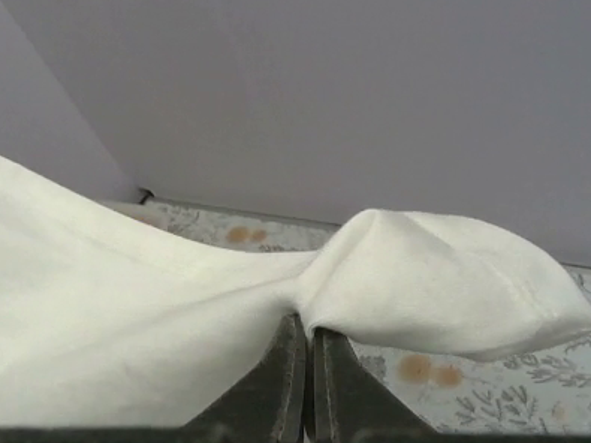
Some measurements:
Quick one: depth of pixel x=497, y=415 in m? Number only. 0.605
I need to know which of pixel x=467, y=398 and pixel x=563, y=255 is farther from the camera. pixel x=563, y=255
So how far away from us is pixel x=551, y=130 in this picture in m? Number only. 0.607
